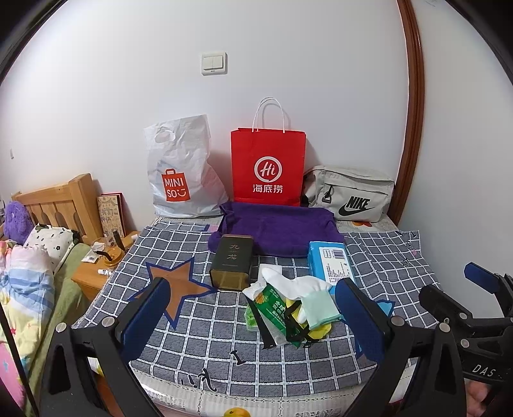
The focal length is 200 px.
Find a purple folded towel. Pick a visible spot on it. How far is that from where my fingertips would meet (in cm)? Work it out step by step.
Where the fingertips would meet: at (253, 274), depth: about 13.1 cm
Purple folded towel: at (278, 229), depth: about 59.3 cm
Ahead = object depth - fingertip depth = 59.3 - 13.1 = 46.2 cm
Right of the fingertips: about 7.6 cm
Down from the fingertips: about -1.6 cm
Total distance = sqrt(ahead^2 + right^2 + down^2) = sqrt(46.2^2 + 7.6^2 + (-1.6)^2) = 46.8 cm
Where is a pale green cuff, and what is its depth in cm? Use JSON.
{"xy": [320, 308], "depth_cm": 29.7}
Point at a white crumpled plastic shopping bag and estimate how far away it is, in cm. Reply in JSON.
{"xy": [179, 170], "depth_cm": 52.0}
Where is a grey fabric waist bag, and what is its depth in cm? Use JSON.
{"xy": [351, 194], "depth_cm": 60.9}
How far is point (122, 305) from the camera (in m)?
0.328
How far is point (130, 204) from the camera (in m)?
0.814
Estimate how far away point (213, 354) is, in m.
0.278
